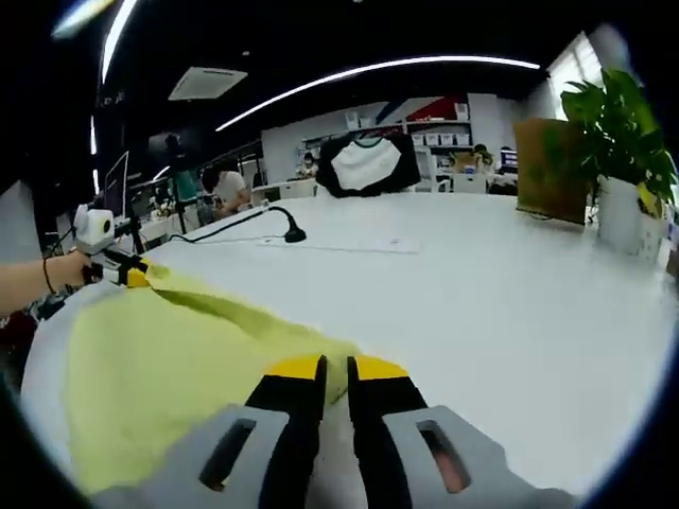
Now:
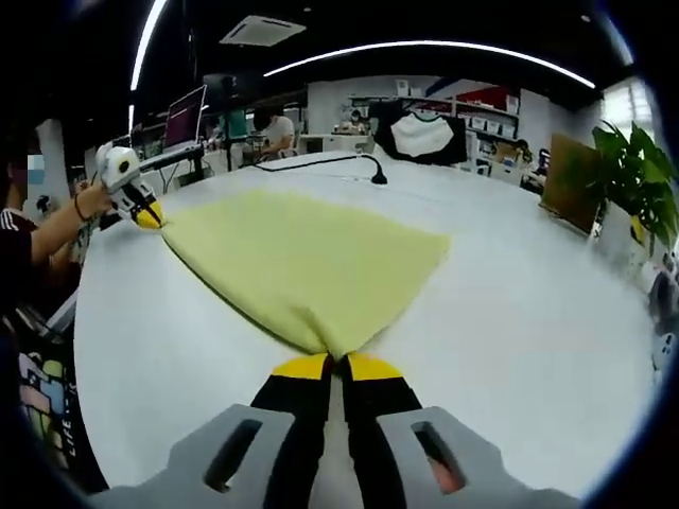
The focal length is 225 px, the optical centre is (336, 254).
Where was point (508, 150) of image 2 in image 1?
[467, 157]
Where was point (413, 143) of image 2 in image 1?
[358, 175]
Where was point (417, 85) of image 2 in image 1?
[366, 115]
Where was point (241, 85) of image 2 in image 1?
[187, 143]
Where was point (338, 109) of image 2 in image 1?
[294, 154]
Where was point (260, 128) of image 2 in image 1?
[210, 187]
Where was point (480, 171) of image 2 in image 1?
[441, 187]
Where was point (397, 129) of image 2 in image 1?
[338, 163]
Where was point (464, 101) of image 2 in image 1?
[414, 120]
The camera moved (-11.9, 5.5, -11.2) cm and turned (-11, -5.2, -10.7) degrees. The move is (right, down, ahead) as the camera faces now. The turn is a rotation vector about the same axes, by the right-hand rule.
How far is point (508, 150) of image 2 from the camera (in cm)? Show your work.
Same point in image 1: (467, 157)
Lens distortion: too large to triangulate
Depth by eye ~ 191.0 cm
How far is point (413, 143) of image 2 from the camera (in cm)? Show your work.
Same point in image 1: (358, 175)
Lens distortion: too large to triangulate
Depth by eye ~ 93.1 cm
